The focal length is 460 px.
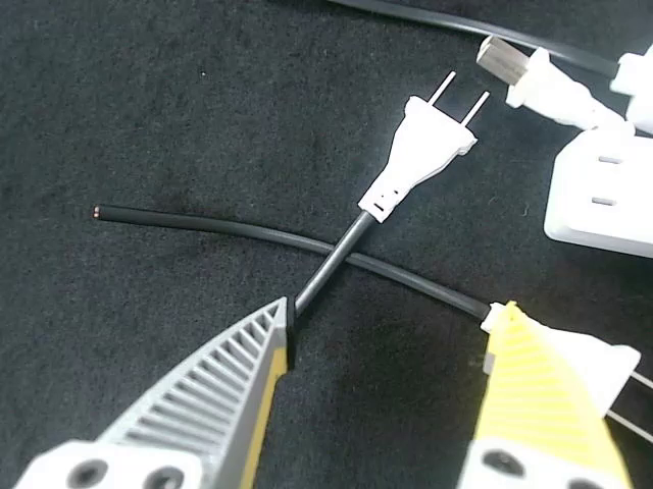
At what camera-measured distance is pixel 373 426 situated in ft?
0.464

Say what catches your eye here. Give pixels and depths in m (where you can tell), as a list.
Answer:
- white outlet block [602, 194]: 0.123 m
- white two-prong plug [430, 144]: 0.140 m
- black cloth [153, 101]: 0.169 m
- black cord [327, 267]

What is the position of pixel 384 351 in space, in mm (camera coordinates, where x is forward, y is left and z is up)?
(144, -21, -35)

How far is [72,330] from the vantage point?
16.0 centimetres

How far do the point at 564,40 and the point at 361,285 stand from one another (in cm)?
10.3

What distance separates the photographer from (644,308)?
136 mm

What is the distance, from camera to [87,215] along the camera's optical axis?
0.166 meters

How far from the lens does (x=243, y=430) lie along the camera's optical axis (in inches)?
3.43

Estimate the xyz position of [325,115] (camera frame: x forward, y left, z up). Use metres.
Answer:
(0.158, -0.004, 0.042)

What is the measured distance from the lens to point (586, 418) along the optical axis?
0.083 m

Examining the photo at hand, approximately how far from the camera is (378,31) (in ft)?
0.524

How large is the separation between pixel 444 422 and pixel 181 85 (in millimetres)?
143

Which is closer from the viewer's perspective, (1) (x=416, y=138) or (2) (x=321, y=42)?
(1) (x=416, y=138)

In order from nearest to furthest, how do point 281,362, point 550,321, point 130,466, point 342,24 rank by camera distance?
point 130,466 < point 281,362 < point 550,321 < point 342,24

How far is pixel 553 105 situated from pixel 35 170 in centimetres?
17.6

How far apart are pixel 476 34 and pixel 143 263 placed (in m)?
0.136

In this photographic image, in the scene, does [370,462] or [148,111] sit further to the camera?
[148,111]

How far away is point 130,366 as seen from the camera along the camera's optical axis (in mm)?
156
